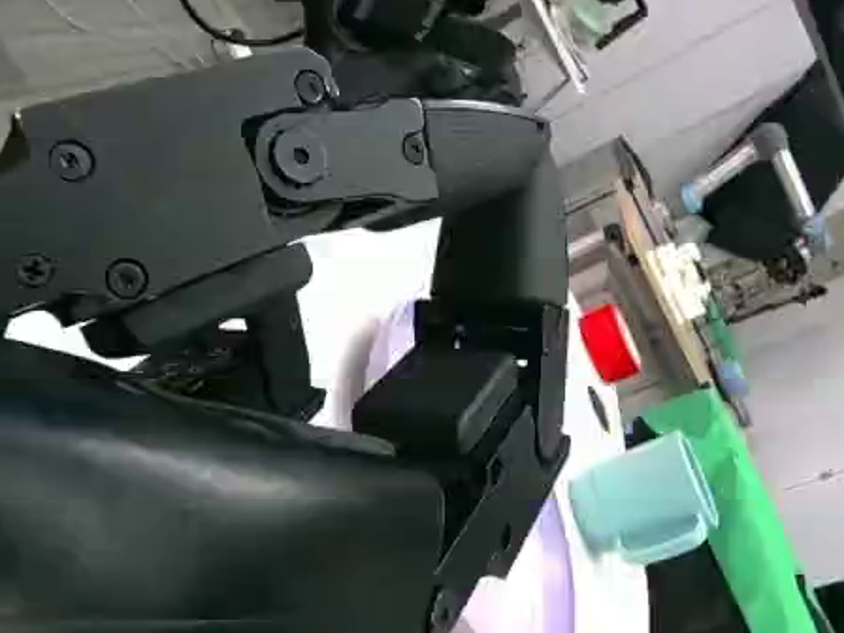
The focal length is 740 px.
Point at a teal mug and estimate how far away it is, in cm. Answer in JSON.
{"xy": [645, 502], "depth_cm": 55.3}
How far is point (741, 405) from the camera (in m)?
2.515
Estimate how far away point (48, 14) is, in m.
1.347
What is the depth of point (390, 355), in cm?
32.5
